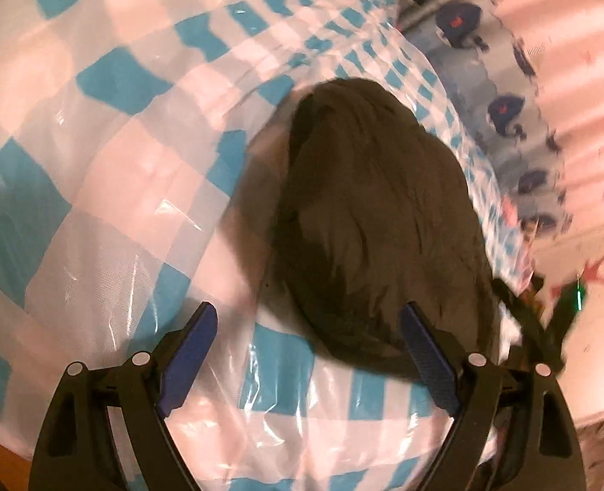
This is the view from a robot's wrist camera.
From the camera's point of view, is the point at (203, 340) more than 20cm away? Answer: no
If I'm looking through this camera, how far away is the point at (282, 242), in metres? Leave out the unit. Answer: 0.14
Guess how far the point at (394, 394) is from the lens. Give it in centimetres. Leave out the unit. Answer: 22
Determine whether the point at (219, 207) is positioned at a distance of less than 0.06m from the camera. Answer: no
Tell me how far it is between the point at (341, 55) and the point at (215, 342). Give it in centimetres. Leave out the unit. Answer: 49
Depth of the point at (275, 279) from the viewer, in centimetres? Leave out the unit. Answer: 17
